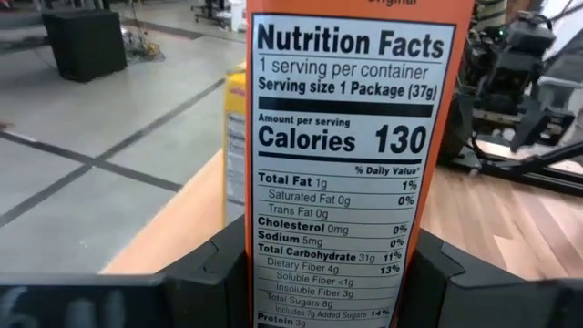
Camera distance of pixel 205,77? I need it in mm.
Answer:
3352 millimetres
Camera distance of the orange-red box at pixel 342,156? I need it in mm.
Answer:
58 millimetres
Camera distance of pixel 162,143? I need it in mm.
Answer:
2127 millimetres
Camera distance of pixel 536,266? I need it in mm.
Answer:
439 millimetres
